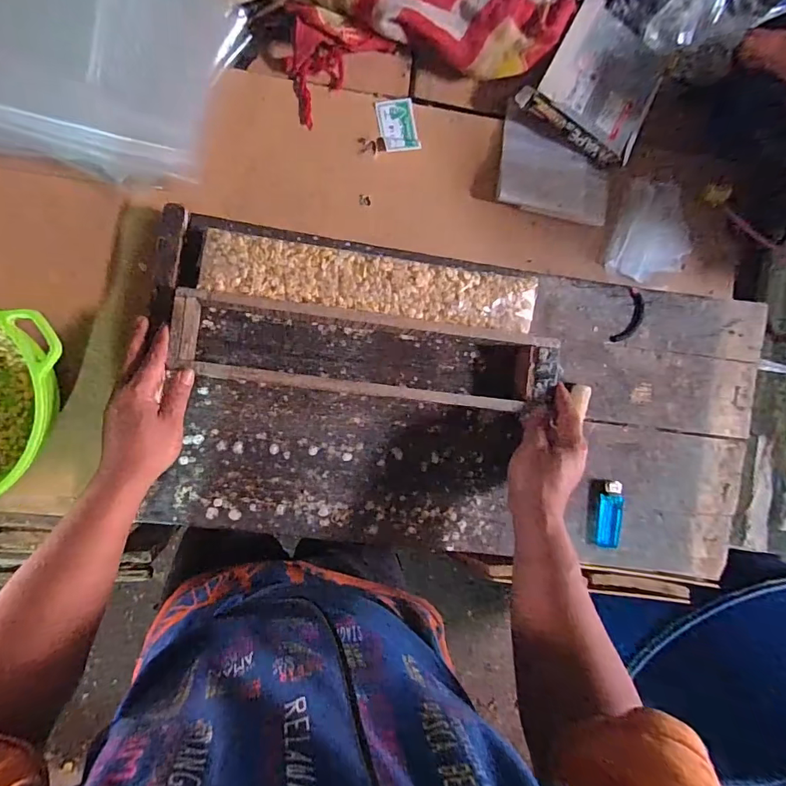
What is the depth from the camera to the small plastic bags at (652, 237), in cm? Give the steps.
Opposite edges: (643, 178), (643, 284)
True span across the view ≈ 13.9 cm
Span in pixels = 284 - 178 = 106 px
Focal length ≈ 450 px
Distance from the camera = focal length × true span / span in pixels = 450 × 13.9 / 106 = 59.0 cm
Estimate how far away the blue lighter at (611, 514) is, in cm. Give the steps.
Opposite edges: (612, 480), (606, 549)
True span across the view ≈ 8.5 cm
Span in pixels = √((612 - 606)² + (549 - 480)²) = 69 px
Distance from the camera = focal length × true span / span in pixels = 450 × 8.5 / 69 = 55.4 cm
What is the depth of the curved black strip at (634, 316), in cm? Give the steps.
Opposite edges: (636, 289), (614, 343)
True span across the view ≈ 7.2 cm
Span in pixels = √((636 - 614)² + (343 - 289)²) = 58 px
Distance from the camera = focal length × true span / span in pixels = 450 × 7.2 / 58 = 55.9 cm
